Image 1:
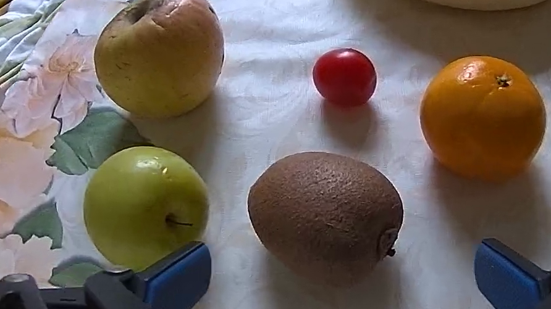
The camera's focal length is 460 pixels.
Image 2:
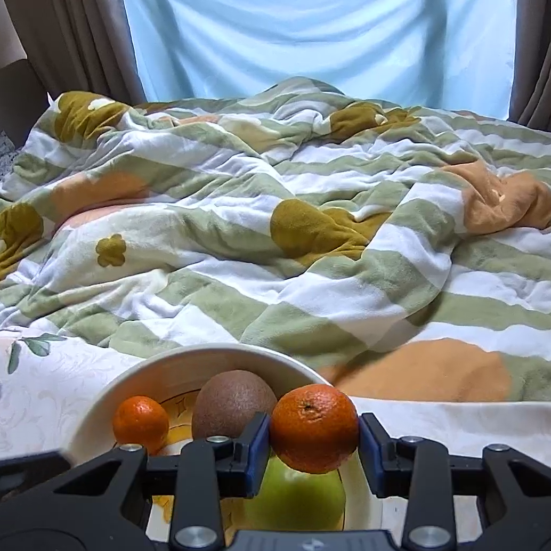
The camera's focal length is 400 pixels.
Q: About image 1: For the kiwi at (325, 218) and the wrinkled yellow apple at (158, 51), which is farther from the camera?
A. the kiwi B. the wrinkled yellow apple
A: B.
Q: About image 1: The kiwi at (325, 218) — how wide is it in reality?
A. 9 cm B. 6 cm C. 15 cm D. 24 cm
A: B.
